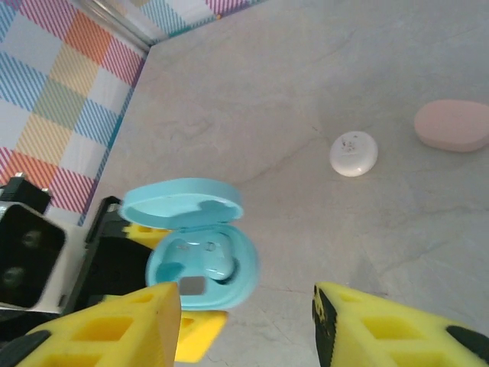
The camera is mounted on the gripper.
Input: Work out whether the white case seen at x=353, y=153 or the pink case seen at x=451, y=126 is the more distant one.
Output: The white case.
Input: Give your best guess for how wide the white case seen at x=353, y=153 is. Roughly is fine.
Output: Approximately 0.05 meters.
